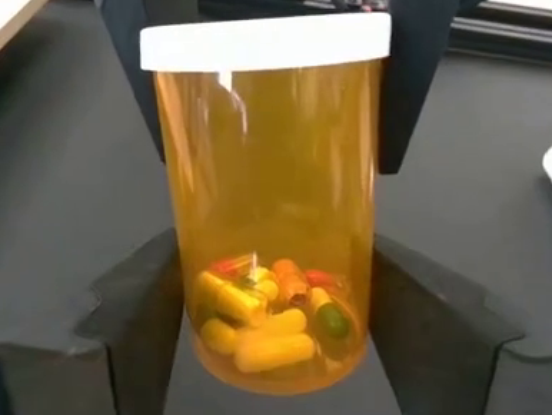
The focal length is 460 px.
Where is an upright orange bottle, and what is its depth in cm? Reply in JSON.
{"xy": [278, 215], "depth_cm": 7.8}
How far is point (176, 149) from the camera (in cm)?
8.2
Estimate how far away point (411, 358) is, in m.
0.078
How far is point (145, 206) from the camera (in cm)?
25.9
